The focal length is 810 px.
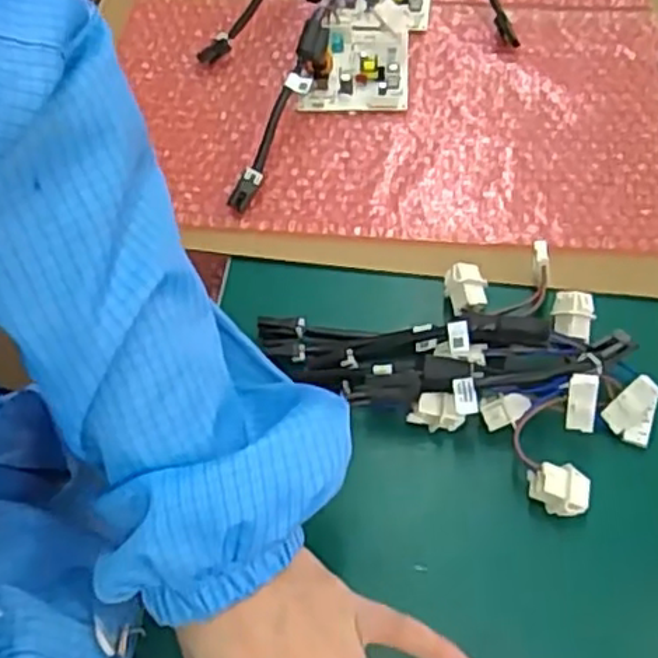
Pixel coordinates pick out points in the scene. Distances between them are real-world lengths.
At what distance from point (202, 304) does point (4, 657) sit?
0.154 metres

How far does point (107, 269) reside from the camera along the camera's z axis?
304mm

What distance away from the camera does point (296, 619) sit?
1.147 ft

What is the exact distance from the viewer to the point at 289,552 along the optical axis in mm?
354

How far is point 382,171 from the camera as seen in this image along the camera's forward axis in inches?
23.03

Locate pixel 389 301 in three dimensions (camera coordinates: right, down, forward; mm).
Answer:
(42, -19, 546)

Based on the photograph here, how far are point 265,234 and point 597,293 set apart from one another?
0.754ft

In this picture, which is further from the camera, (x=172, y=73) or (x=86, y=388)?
(x=172, y=73)

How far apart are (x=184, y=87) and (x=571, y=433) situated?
39.1 cm

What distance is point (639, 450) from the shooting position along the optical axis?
0.474m

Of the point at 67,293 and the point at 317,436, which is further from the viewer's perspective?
the point at 317,436

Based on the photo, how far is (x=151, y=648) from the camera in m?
0.442

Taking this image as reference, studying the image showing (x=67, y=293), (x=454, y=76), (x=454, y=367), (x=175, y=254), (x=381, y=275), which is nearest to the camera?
(x=67, y=293)

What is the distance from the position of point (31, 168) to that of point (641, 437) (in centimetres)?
36.2

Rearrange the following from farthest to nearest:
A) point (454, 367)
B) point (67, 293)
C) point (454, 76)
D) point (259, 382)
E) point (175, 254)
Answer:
point (454, 76), point (454, 367), point (259, 382), point (175, 254), point (67, 293)

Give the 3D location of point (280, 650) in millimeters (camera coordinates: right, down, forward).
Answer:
(-19, 131, 346)

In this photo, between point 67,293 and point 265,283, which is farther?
point 265,283

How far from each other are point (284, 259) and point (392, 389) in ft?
0.453

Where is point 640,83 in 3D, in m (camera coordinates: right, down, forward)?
(0.247, -0.195, 0.608)

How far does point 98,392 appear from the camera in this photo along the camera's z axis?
1.038 ft

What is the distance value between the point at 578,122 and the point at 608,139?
0.089ft

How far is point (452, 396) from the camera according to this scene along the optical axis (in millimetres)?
466

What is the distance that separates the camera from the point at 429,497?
0.473 metres
